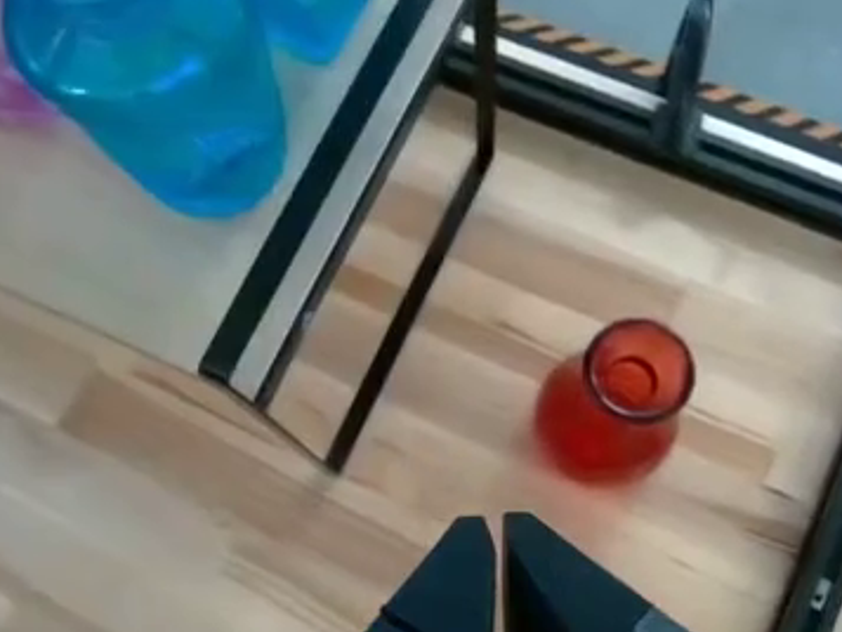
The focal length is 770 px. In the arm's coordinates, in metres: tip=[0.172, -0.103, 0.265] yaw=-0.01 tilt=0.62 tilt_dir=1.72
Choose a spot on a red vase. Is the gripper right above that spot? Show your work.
Red vase: at (612, 399)
Going straight down, the gripper lands at: (507, 594)
Error right in the image ≈ 0.043 m
Error up in the image ≈ 0.073 m
Image right, in the arm's axes = (cos(yaw), sin(yaw)) = (cos(-0.01), sin(-0.01)) = (1.000, -0.010)
Image up, in the arm's axes = (-sin(yaw), cos(yaw)) = (0.010, 1.000)
Move = error right · image right + error up · image up = 0.043 · (1.000, -0.010) + 0.073 · (0.010, 1.000) = (0.044, 0.073) m
Goal = tip + move = (0.172, -0.103) + (0.044, 0.073) = (0.216, -0.030) m
Distance to move = √(0.044² + 0.073²) = 0.085 m
Lined up (within 0.02 m)? 0.085 ≥ 0.02, so no
